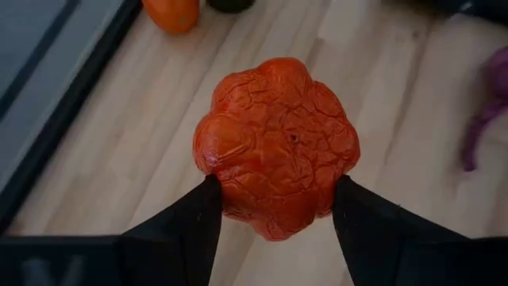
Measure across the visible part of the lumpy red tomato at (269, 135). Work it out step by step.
Real size: about 7.1 cm
Edges: (234, 73), (315, 217)
Size in pixels = sqrt((315 - 234)^2 + (217 - 73)^2) = 165 px
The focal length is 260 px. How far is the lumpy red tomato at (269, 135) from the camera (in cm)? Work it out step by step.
Distance = focal length * real size / size in pixels = 260 * 7.1 / 165 = 11.2 cm
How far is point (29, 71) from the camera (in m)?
0.352
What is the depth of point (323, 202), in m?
0.104
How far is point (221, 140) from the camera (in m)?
0.104
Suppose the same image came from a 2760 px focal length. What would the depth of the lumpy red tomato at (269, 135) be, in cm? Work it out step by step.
Distance = focal length * real size / size in pixels = 2760 * 7.1 / 165 = 118.8 cm
